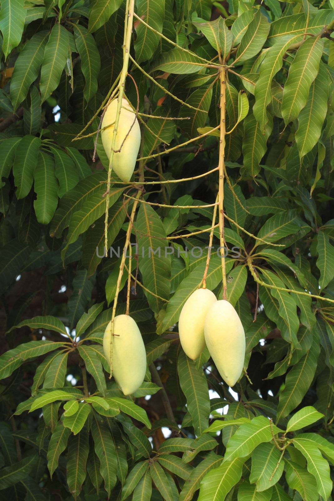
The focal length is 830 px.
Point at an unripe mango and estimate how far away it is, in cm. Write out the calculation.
Location: (225, 340)
Opposite edges: (218, 302), (233, 385)
Size in pixels = sqrt((233 - 218)^2 + (385 - 302)^2) = 84 px
Physical size: about 11.7 cm
Depth = focal length * physical size / size in pixels = 830 * 11.7 / 84 = 115.6 cm
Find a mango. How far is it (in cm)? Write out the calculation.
Location: (130, 142)
Opposite edges: (117, 100), (126, 182)
Size in pixels = sqrt((126 - 117)^2 + (182 - 100)^2) = 82 px
Physical size: about 12.6 cm
Depth = focal length * physical size / size in pixels = 830 * 12.6 / 82 = 127.5 cm
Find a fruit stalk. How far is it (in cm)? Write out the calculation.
Location: (222, 178)
Opposite edges: (222, 66), (223, 298)
Size in pixels = sqrt((223 - 222)^2 + (298 - 66)^2) = 232 px
Physical size: about 34.8 cm
Depth = focal length * physical size / size in pixels = 830 * 34.8 / 232 = 124.5 cm
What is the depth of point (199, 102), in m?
1.732
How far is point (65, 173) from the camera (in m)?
1.861
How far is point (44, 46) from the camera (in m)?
1.727
